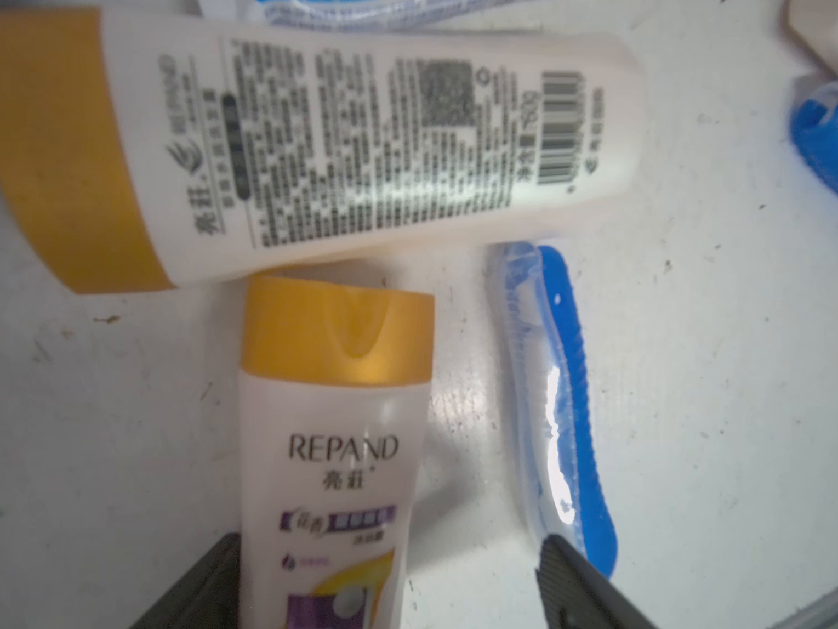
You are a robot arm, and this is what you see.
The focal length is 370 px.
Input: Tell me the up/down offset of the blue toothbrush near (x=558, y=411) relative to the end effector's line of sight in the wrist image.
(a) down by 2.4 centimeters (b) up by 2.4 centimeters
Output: (b) up by 2.4 centimeters
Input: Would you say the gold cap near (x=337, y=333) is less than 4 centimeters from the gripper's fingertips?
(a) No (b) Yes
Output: (a) No
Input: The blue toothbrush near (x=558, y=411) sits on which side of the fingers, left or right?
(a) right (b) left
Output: (a) right
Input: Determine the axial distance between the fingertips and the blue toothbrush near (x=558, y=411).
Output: 2.1 centimeters
